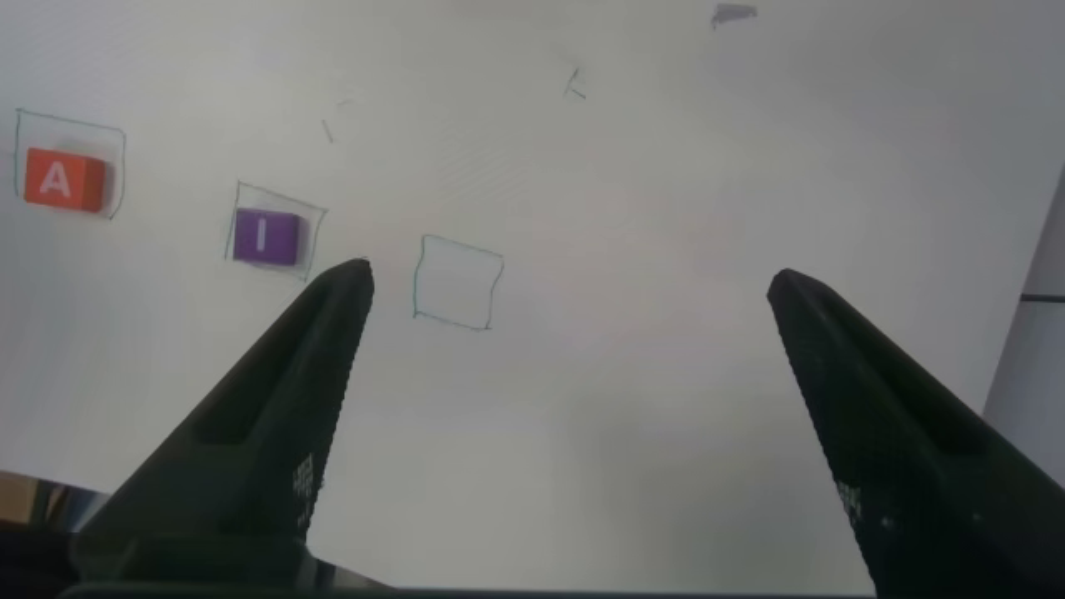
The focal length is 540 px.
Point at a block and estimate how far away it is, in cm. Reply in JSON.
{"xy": [64, 175], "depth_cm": 29.0}
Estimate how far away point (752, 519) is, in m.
0.355
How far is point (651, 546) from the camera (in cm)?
35.2
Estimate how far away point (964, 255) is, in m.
0.348
